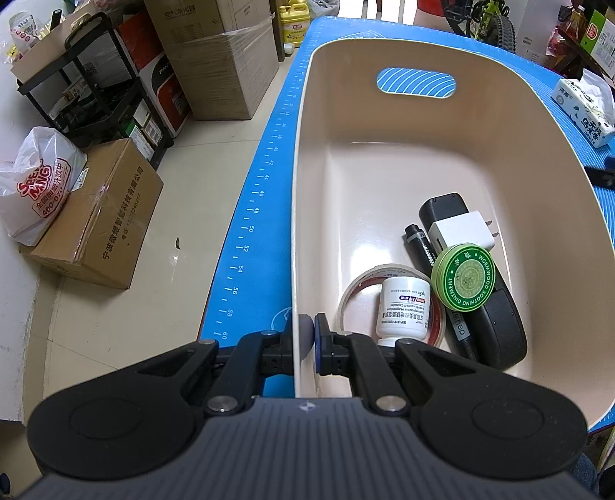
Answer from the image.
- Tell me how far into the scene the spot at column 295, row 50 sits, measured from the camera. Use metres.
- approximately 1.170 metres
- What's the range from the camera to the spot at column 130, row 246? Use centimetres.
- approximately 73.5 centimetres
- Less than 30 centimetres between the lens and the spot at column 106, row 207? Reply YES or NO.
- NO
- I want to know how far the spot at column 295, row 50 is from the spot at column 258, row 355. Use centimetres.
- approximately 149.1 centimetres
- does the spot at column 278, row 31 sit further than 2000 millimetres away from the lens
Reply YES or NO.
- NO
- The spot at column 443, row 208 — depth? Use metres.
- approximately 0.235 metres
